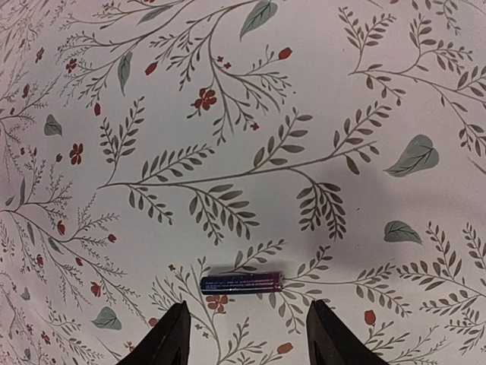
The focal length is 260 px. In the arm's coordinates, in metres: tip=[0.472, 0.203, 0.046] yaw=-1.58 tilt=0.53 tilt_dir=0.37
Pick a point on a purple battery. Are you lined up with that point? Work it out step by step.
Purple battery: pixel (263, 281)
Where the gripper would land: (259, 289)
Offset right in the image ≈ 0.002 m
Offset up in the image ≈ 0.005 m
Image right, in the arm's axes = (cos(yaw), sin(yaw)) = (cos(-1.58), sin(-1.58)) = (-0.009, -1.000)
Image up, in the arm's axes = (-sin(yaw), cos(yaw)) = (1.000, -0.009)
Move = offset right · image right + offset up · image up = 0.002 · (-0.009, -1.000) + 0.005 · (1.000, -0.009) = (0.005, -0.002) m
Target = tip + move = (0.472, 0.203) + (0.005, -0.002) = (0.477, 0.201) m
Distance to move = √(0.005² + (-0.002)²) = 0.005 m
Lined up (within 0.02 m)? 0.005 < 0.02, so yes
